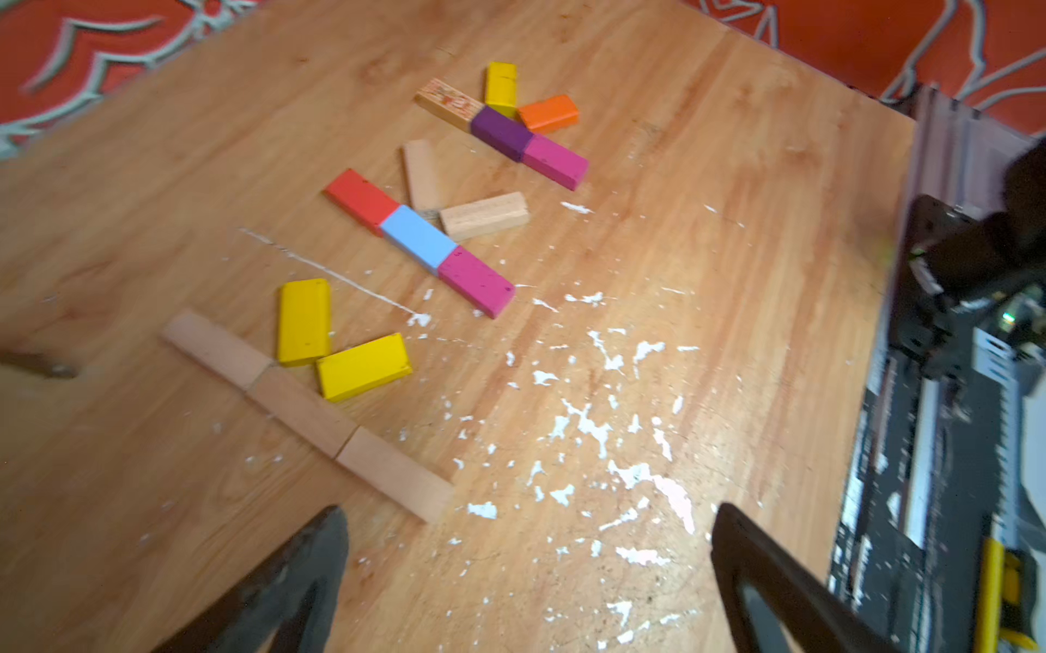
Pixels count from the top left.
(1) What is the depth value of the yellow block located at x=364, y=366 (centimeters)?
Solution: It's 26.2 centimeters away.
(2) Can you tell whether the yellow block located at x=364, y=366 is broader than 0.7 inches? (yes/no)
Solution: yes
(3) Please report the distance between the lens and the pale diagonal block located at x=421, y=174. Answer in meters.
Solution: Close to 0.332 meters.
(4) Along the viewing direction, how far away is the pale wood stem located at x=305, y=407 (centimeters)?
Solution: Approximately 24.9 centimeters.
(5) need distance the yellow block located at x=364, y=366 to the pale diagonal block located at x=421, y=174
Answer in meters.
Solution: 0.170 meters or so.
